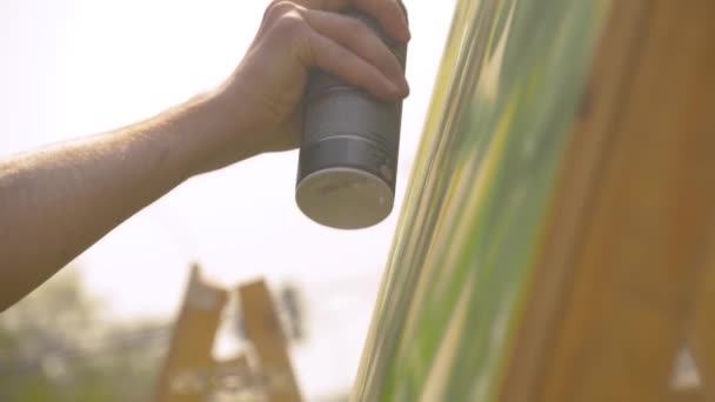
| the black spray can at [349, 149] grasp width | 6.2 cm. |
| distance from camera to the black spray can at [349, 149] | 90.9 cm. |
